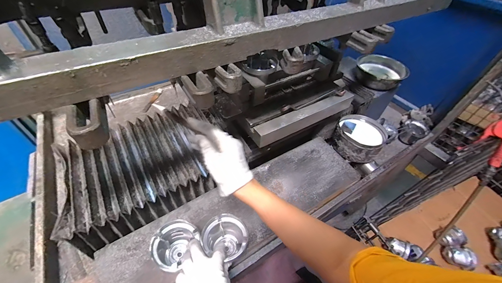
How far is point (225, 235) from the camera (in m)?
0.427
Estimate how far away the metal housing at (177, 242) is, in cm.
44.4
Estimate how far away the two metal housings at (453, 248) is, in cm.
93.2
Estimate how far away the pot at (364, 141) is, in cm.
73.0
